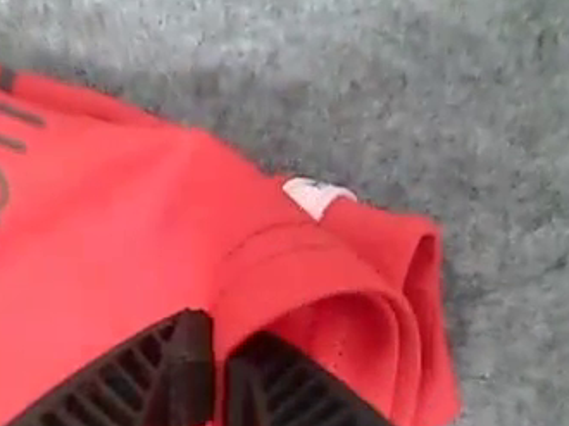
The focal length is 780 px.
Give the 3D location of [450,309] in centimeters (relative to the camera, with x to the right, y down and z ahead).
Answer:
(3.7, 2.1, 17.3)

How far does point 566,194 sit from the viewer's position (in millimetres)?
169

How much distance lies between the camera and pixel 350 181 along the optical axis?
0.17 metres

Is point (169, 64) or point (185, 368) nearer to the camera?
point (185, 368)

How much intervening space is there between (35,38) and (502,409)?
130 millimetres

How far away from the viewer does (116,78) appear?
0.17 meters

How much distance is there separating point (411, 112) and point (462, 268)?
0.04 meters

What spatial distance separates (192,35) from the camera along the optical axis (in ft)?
0.54

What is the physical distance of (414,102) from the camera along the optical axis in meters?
0.17

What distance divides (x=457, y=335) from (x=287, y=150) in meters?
0.06

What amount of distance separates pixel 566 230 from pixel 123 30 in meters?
0.10

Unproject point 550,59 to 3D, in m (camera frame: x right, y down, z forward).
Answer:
(0.056, -0.032, 0.166)

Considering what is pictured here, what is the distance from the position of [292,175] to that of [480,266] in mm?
46

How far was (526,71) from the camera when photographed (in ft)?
0.54

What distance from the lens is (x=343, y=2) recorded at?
16.4cm

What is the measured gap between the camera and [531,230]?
17.0cm

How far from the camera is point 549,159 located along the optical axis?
0.17 m

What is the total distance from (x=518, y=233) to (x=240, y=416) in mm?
82

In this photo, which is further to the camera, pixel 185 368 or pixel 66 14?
pixel 66 14

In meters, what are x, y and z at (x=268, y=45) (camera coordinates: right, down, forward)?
(-0.003, -0.036, 0.165)

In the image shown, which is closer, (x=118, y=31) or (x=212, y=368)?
(x=212, y=368)
